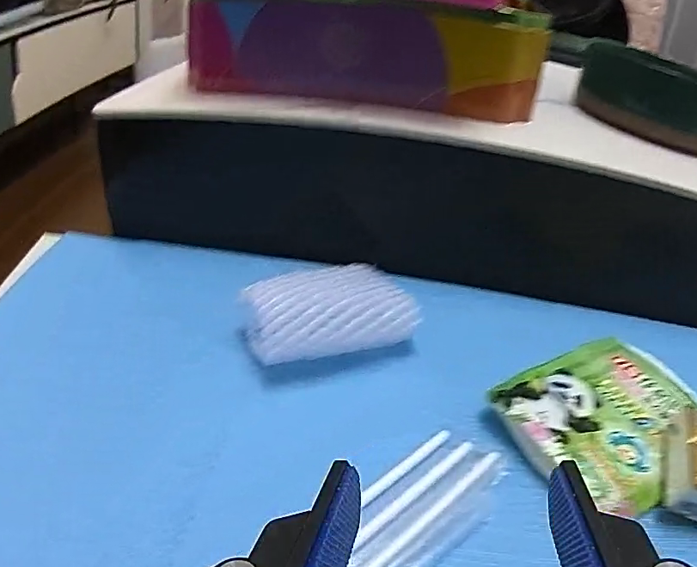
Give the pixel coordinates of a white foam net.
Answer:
[328,314]

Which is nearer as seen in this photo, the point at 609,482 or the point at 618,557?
the point at 618,557

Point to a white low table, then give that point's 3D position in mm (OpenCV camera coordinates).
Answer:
(629, 159), at (172, -83, 294)

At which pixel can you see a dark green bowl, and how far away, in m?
(663, 99), 0.312 m

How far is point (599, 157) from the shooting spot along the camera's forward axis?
28.6cm

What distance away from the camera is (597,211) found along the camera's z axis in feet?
0.94

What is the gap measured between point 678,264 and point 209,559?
31.2 centimetres

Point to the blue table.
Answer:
[113,469]

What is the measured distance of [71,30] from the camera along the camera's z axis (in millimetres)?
1212

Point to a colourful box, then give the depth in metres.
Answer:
(354,56), 0.309 metres

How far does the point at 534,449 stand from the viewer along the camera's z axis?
218mm

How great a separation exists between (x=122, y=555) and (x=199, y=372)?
0.11 metres

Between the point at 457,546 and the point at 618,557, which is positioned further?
the point at 457,546

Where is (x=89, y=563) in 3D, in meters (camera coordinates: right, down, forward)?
(-0.113, 0.108, 0.178)

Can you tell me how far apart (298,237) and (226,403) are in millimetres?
131

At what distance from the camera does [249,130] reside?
12.41 inches

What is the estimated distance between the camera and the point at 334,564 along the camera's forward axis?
9.0 centimetres

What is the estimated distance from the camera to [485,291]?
0.34 meters

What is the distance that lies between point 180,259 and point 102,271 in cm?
5.7

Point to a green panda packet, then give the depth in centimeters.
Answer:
(586, 417), 23.3 centimeters

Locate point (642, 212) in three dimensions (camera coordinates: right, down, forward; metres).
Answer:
(0.173, -0.046, 0.281)

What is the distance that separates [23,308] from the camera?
0.30 m

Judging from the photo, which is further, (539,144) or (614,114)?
(614,114)
